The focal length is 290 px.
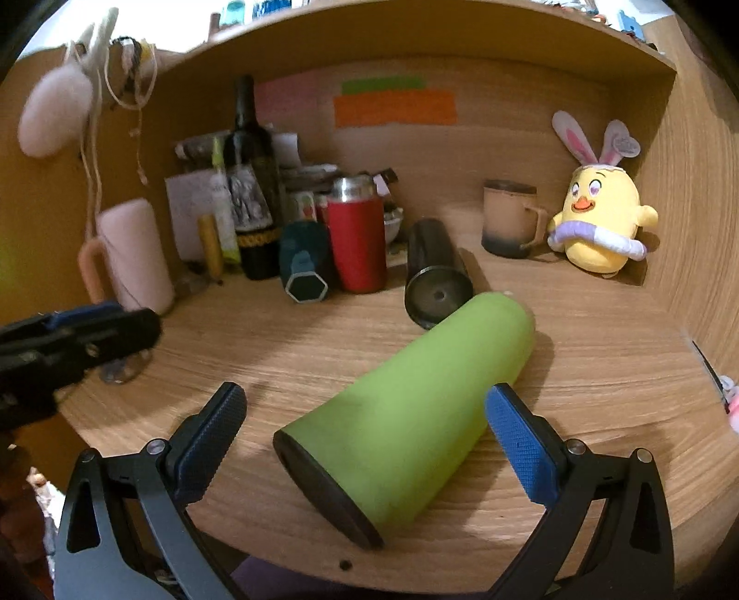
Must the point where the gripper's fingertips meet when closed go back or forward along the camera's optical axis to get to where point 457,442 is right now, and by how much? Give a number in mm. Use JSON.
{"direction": "back", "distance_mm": 22}

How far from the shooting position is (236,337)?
0.858ft

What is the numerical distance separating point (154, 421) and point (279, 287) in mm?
231

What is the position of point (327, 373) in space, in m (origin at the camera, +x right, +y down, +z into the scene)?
(-0.029, 0.051, 0.213)

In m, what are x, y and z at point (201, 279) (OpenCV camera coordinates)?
(-0.266, -0.045, 0.407)

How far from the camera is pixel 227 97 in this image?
414 millimetres

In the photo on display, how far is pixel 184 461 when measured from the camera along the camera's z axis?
61 millimetres

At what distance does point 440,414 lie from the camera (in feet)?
0.356

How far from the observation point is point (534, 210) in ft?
1.135

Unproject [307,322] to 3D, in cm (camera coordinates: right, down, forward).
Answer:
(-5.7, 1.6, 27.9)

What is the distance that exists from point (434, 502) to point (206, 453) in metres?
0.111

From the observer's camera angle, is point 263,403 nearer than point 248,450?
No

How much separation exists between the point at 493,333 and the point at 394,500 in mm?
106

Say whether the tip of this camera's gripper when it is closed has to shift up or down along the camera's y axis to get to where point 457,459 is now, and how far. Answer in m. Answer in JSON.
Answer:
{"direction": "down", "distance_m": 0.031}

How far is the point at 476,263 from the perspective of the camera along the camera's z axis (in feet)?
1.280

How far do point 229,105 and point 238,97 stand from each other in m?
0.230

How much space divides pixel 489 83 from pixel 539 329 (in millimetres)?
412

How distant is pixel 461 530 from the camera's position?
10.1 centimetres

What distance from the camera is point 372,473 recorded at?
8.5 centimetres

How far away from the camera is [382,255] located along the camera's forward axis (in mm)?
317

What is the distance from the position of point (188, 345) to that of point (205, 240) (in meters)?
0.208

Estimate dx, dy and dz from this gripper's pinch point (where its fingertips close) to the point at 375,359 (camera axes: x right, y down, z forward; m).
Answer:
(0.007, 0.006, 0.095)

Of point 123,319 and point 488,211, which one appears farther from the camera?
point 488,211

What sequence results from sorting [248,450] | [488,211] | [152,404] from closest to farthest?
[248,450]
[152,404]
[488,211]

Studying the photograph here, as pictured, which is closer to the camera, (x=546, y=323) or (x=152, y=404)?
(x=152, y=404)

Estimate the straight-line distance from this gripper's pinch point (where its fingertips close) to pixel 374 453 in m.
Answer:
0.042

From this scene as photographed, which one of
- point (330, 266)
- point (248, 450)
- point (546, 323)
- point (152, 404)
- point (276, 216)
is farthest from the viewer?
point (276, 216)
